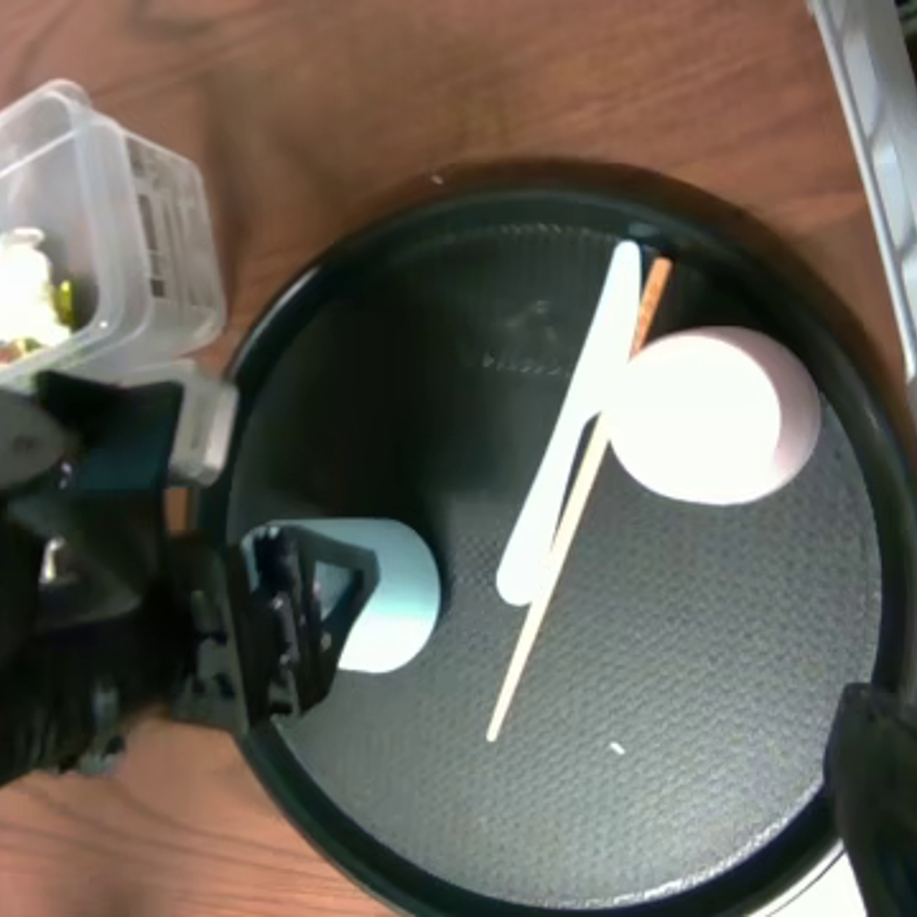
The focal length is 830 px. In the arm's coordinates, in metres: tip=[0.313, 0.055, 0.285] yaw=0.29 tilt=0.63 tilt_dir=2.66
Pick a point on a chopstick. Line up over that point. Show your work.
Chopstick: at (661, 263)
Going straight down, the gripper lands at: (729, 531)
Error right in the picture ≈ -0.027 m
Error up in the picture ≈ 0.116 m
Picture right, in the arm's axes = (cos(yaw), sin(yaw)) = (cos(0.29), sin(0.29)) = (0.958, 0.286)
Picture up, in the arm's axes = (-sin(yaw), cos(yaw)) = (-0.286, 0.958)
Move = error right · picture right + error up · picture up = -0.027 · (0.958, 0.286) + 0.116 · (-0.286, 0.958) = (-0.059, 0.103) m
Target = tip + move = (0.313, 0.055) + (-0.059, 0.103) = (0.254, 0.158) m
Distance to move = √((-0.059)² + 0.103²) = 0.119 m
Already lined up (within 0.02 m)? 0.119 ≥ 0.02, so no
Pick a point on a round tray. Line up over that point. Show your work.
Round tray: at (638, 806)
Going straight down, the gripper lands at: (729, 531)
Error right in the picture ≈ -0.038 m
Error up in the picture ≈ -0.127 m
Picture right, in the arm's axes = (cos(yaw), sin(yaw)) = (cos(0.29), sin(0.29)) = (0.958, 0.286)
Picture up, in the arm's axes = (-sin(yaw), cos(yaw)) = (-0.286, 0.958)
Move = error right · picture right + error up · picture up = -0.038 · (0.958, 0.286) + (-0.127) · (-0.286, 0.958) = (0.000, -0.133) m
Target = tip + move = (0.313, 0.055) + (0.000, -0.133) = (0.313, -0.078) m
Distance to move = √(0.000² + (-0.133)²) = 0.133 m
Already lined up (within 0.02 m)? 0.133 ≥ 0.02, so no
